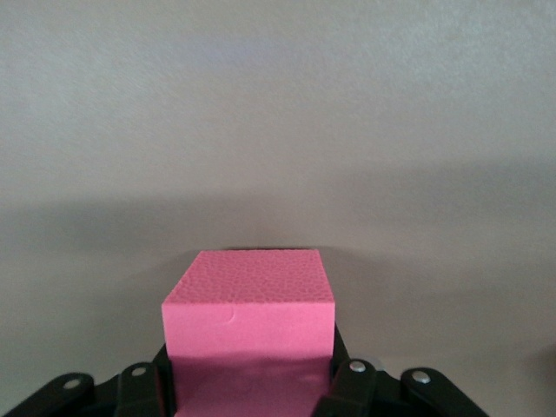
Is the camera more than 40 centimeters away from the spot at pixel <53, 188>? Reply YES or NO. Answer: NO
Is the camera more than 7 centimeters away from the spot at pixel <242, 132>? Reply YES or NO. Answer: YES
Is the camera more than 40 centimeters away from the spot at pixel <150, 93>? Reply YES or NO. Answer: NO
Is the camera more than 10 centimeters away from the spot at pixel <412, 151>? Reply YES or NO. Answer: YES
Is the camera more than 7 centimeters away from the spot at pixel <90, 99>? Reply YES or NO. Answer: YES
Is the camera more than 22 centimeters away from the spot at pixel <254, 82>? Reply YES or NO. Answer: NO
